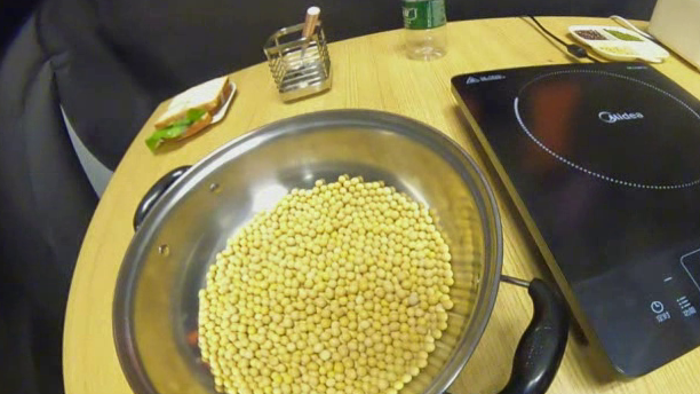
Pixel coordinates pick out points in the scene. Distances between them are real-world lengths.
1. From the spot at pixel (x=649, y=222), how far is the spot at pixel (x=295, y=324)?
About 25.3 cm
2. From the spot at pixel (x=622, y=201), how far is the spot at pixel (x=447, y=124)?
About 22.8 cm
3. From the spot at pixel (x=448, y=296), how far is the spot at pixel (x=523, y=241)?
About 8.0 cm
